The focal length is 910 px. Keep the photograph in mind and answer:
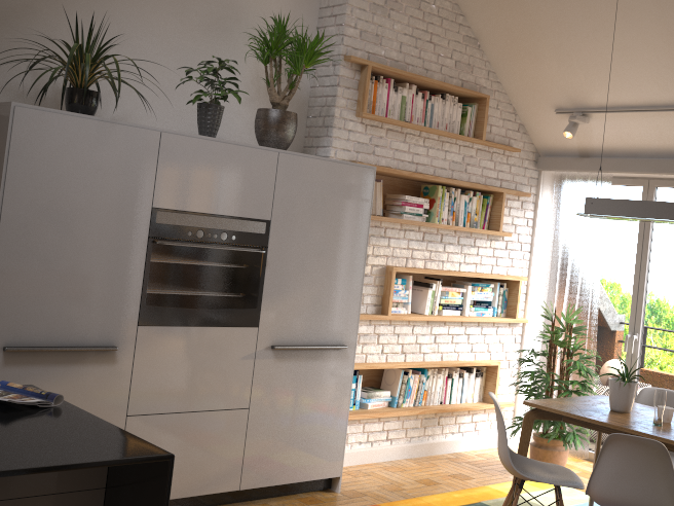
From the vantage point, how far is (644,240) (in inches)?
272

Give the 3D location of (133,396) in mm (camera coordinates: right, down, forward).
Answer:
(-1018, 714, 4678)

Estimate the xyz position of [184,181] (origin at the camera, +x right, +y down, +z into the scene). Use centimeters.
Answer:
(-79, -37, 474)

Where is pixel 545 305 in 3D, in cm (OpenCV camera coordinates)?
(167, 42, 727)

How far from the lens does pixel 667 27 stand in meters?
5.65

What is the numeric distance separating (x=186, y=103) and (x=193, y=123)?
13 centimetres

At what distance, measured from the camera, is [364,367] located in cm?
627

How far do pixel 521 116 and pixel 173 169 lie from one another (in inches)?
137

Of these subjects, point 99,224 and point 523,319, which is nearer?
point 99,224

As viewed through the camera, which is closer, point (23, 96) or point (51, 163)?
point (51, 163)

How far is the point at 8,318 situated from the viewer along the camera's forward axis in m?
4.23

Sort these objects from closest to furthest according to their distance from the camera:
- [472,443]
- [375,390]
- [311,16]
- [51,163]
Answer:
[51,163] < [311,16] < [375,390] < [472,443]

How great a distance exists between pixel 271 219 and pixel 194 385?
99 centimetres

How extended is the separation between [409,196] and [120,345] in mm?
2627

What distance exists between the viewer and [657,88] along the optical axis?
20.0 feet

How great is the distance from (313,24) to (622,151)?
8.35 ft

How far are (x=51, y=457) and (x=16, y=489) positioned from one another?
0.31 metres

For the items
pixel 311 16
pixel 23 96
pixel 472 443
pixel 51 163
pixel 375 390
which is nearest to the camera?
pixel 51 163

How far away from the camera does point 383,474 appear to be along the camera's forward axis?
617 cm

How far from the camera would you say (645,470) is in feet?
13.5

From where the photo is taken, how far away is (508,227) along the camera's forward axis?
724cm

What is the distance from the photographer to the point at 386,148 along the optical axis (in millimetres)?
6316

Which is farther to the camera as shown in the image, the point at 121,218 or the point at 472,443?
the point at 472,443
